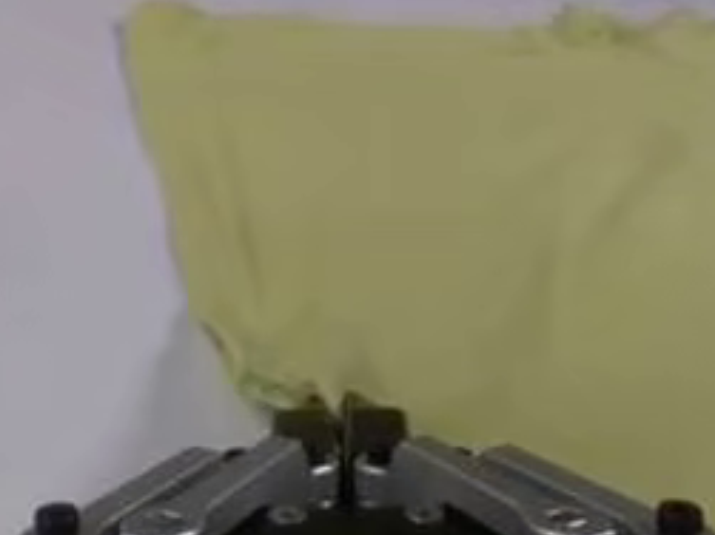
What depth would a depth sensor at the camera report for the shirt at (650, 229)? 43.4 cm
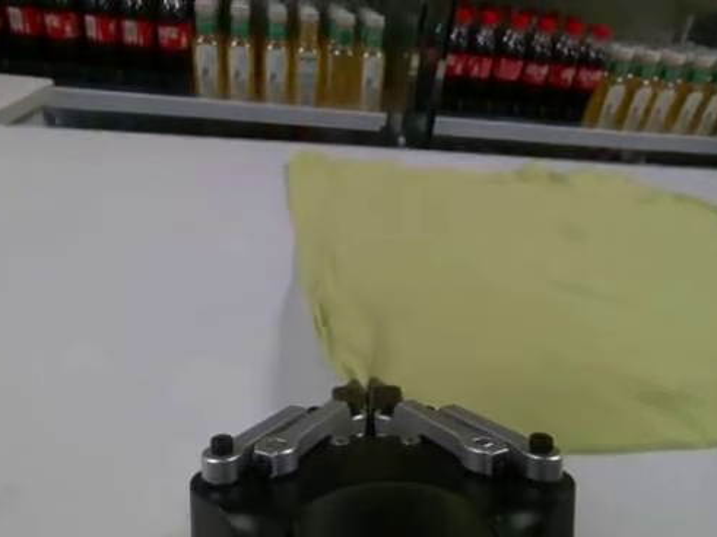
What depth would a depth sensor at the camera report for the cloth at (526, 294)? 37.1 cm
